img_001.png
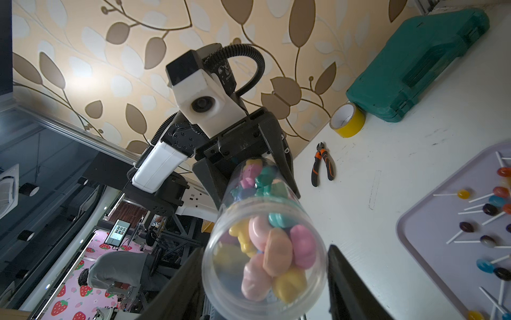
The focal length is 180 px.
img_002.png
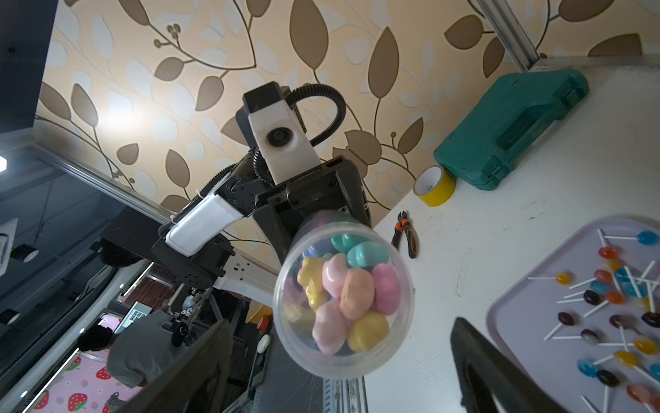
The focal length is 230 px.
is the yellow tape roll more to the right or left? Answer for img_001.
right
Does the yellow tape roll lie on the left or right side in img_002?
right
